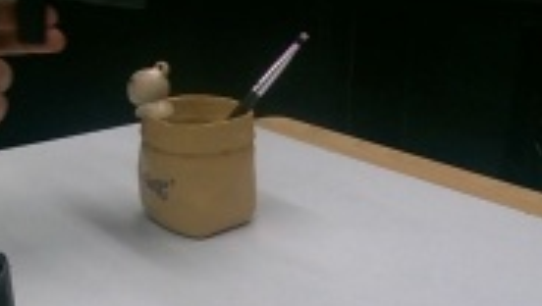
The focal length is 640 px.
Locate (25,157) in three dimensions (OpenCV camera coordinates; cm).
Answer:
(-22.0, 0.5, 57.6)

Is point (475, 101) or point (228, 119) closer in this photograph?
point (228, 119)

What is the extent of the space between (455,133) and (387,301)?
150.4cm

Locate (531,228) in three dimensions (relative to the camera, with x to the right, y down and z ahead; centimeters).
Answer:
(17.9, 5.2, 43.5)

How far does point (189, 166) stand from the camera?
0.400 m

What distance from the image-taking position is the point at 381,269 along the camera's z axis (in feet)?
1.240

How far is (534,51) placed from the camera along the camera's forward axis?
5.281 ft

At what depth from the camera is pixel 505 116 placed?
1689 mm

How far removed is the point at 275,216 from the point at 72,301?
16.1 cm

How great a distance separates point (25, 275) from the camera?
1.208 feet

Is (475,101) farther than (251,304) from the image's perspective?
Yes

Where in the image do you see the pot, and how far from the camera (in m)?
(195, 169), 0.401 m

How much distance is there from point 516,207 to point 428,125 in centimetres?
133.2

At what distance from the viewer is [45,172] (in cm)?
53.7

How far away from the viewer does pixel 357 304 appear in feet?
1.111

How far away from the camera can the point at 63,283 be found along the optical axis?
358mm

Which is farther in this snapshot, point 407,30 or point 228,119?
point 407,30

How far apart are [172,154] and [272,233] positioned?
0.276ft
